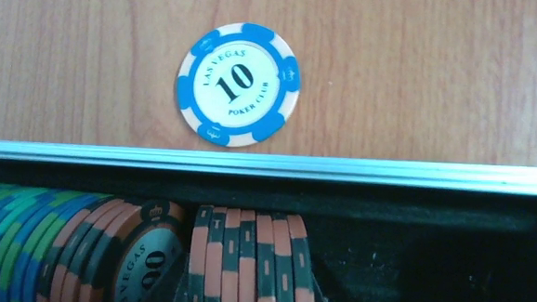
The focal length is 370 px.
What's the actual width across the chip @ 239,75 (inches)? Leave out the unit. 1.6
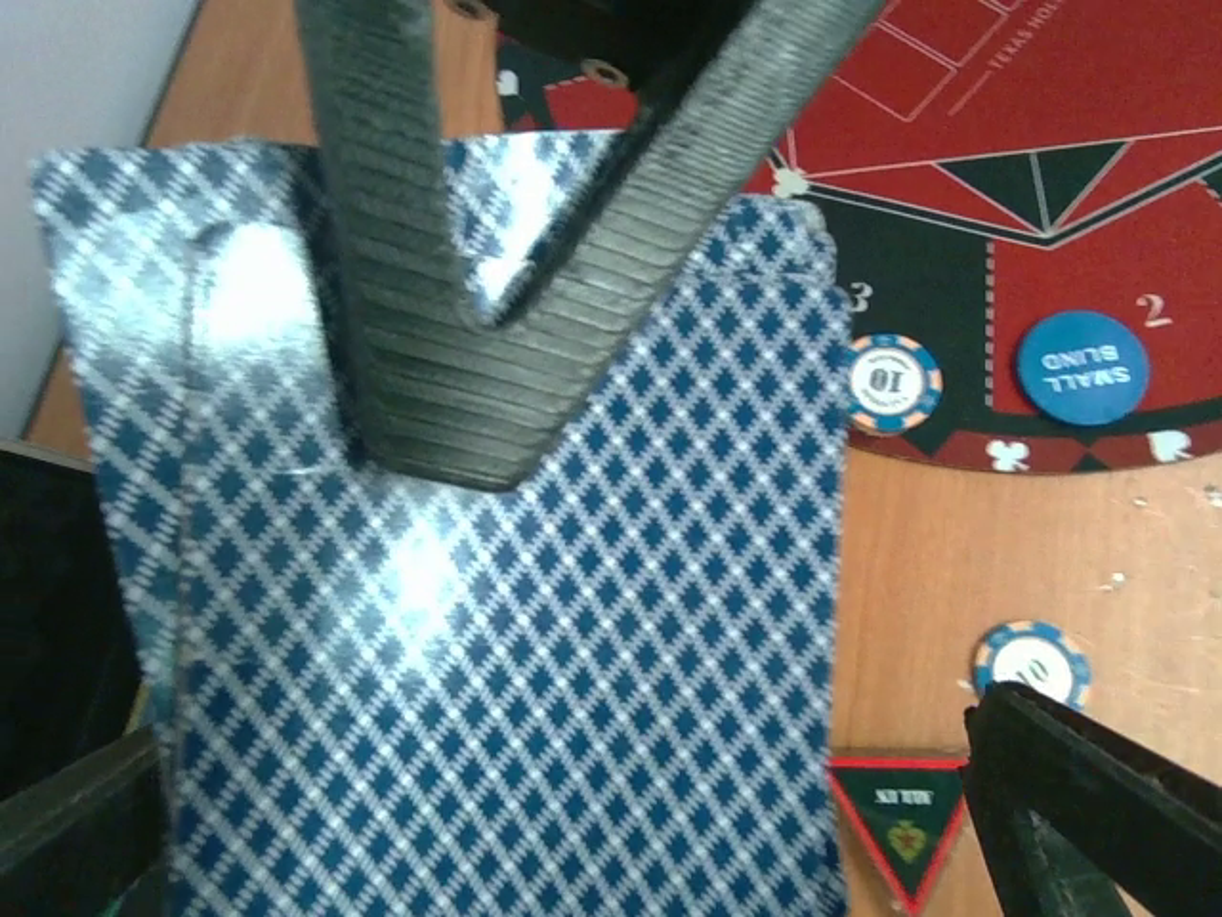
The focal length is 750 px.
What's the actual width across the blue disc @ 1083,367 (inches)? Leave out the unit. 2.0
